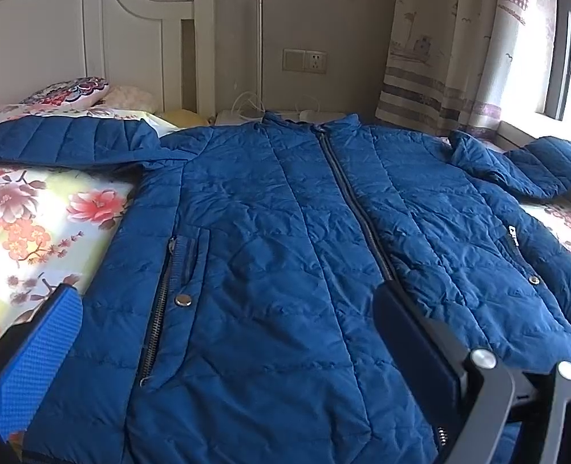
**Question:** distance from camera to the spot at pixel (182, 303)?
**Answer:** 28.1 cm

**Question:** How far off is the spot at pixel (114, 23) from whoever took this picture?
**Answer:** 107.5 cm

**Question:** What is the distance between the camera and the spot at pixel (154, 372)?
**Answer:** 21.9 cm

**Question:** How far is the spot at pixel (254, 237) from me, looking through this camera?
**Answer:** 35.9 cm

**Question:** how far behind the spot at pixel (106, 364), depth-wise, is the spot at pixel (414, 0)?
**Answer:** 73.6 cm

